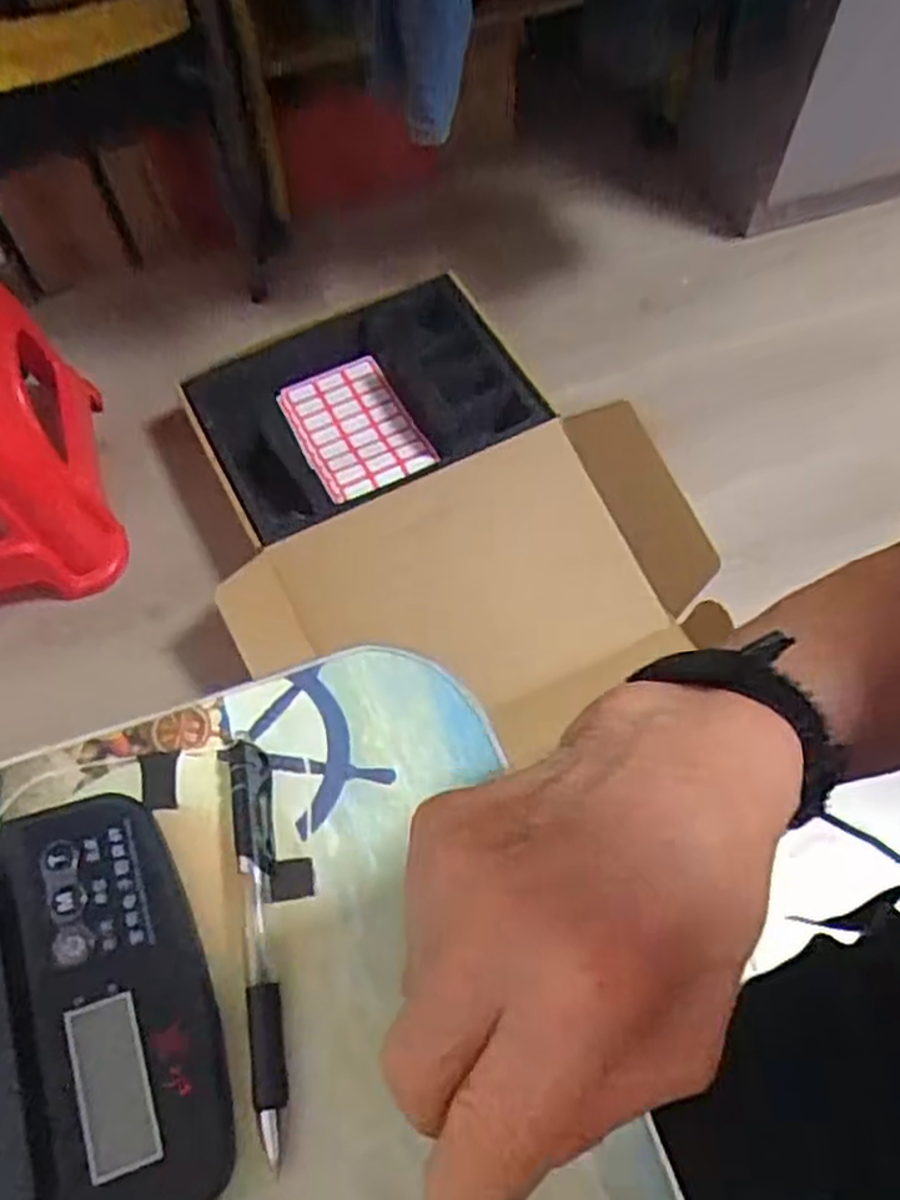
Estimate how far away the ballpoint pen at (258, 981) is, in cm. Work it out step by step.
Edges: (244, 740), (280, 1167)
Real size parallel to the image plane ≈ 14.8 cm
Size in the image = sqrt((280 - 244)^2 + (1167 - 740)^2) = 429 px
Focal length ≈ 880 px
Distance = focal length * real size / size in the image = 880 * 14.8 / 429 = 30.4 cm
